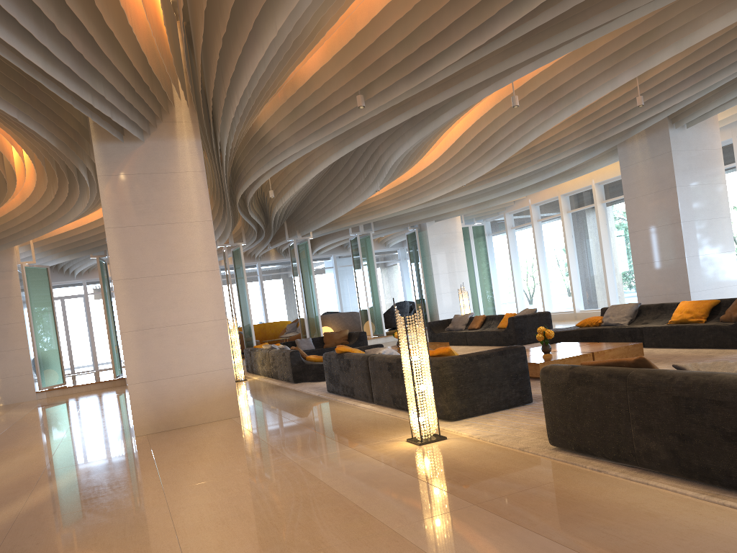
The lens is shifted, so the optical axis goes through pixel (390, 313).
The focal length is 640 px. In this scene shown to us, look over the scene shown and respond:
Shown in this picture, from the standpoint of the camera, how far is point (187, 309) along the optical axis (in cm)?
788

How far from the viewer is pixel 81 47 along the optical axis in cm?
555

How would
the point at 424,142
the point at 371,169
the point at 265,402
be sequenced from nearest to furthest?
the point at 265,402 → the point at 424,142 → the point at 371,169

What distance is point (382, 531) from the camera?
328 cm

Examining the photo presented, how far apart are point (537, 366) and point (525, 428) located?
2.48 m

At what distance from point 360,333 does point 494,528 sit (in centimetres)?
1224

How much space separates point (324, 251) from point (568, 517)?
73.2 ft

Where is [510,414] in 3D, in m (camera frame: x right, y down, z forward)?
(1.08, 0.91, 5.76)

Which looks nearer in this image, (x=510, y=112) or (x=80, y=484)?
(x=80, y=484)

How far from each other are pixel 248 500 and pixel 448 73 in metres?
4.93

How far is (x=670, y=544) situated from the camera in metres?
2.65

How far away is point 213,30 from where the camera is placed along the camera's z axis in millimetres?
6044

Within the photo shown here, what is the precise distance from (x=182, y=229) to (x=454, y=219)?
1344 cm

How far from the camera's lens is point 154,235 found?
7.77 meters

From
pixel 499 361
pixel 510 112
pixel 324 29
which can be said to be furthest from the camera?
pixel 510 112

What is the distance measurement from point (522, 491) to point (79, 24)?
5.34 m

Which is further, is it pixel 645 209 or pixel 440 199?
pixel 440 199

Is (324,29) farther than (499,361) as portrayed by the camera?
Yes

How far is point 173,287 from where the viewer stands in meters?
7.83

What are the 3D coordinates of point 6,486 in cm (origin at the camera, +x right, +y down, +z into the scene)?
(-345, 155, 574)

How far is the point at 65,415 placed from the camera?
11216 millimetres

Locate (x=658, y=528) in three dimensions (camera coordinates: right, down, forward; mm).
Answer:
(1193, 955, 2838)

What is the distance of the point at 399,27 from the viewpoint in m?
6.39
